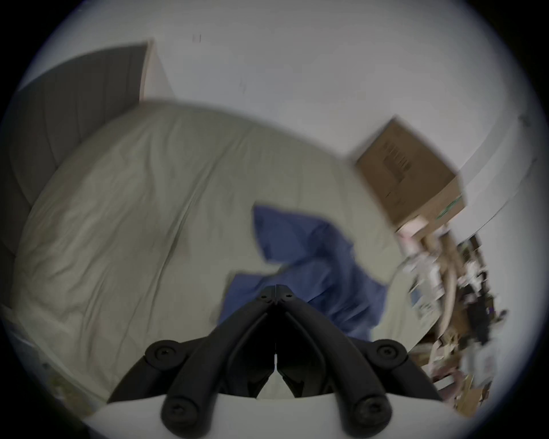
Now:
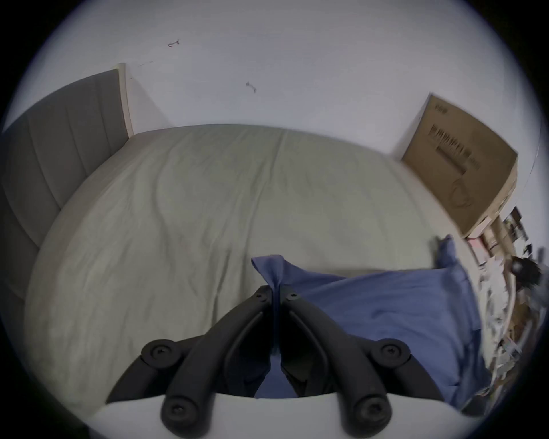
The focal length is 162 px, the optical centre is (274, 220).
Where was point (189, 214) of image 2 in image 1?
[186, 158]
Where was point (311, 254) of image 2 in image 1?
[245, 189]
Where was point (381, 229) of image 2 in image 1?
[298, 192]
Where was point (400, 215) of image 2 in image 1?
[320, 191]
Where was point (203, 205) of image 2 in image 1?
[194, 155]
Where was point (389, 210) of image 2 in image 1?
[312, 186]
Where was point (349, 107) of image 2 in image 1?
[315, 113]
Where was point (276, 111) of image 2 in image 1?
[257, 105]
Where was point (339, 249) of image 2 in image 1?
[263, 191]
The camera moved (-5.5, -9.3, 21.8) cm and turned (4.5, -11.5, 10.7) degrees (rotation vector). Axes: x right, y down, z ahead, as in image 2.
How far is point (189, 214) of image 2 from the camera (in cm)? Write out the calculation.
In image 1: (186, 158)
Lens distortion: too large to triangulate
Depth ≈ 24.5 cm
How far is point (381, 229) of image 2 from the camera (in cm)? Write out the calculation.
In image 1: (298, 192)
Lens distortion: too large to triangulate
Depth ≈ 29.2 cm
